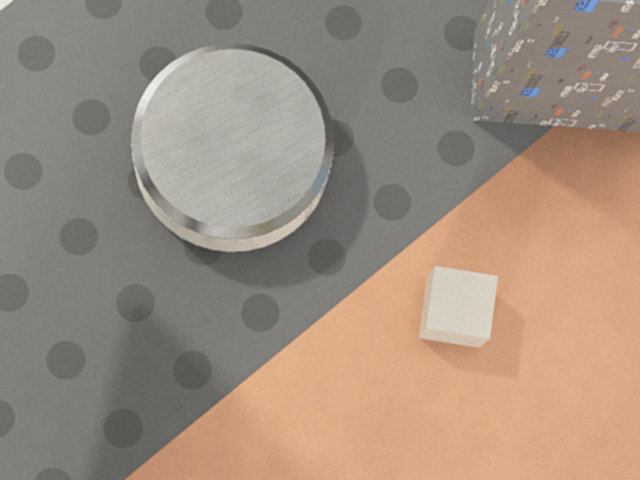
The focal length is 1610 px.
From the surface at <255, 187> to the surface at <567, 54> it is 14.0 centimeters.
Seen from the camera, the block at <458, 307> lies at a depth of 67.0 centimeters.
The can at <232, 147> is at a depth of 66.9 centimeters.
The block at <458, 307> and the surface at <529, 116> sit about 9.5 centimeters from each other.
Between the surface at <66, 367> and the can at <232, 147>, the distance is 11.7 centimeters.
